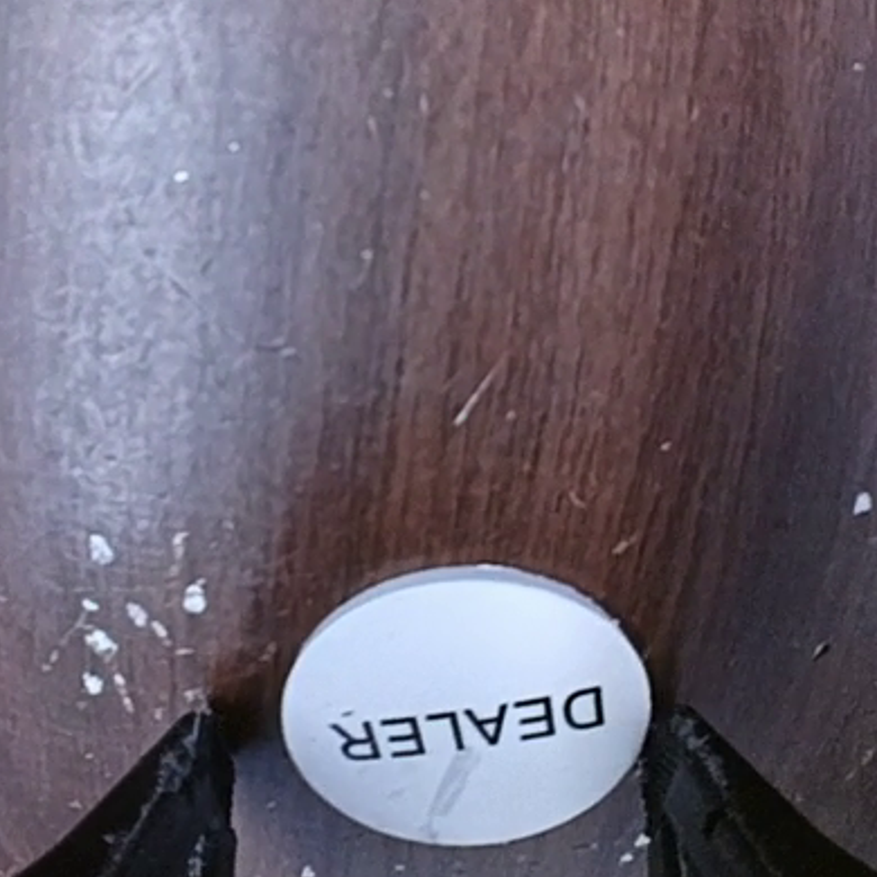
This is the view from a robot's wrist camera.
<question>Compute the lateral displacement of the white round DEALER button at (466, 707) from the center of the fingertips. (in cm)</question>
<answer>Right: 0.4 cm.</answer>
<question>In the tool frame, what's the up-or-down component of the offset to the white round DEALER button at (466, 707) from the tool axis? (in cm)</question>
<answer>Up: 0.8 cm.</answer>
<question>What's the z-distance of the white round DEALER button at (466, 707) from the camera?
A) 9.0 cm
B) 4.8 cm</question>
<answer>A)</answer>
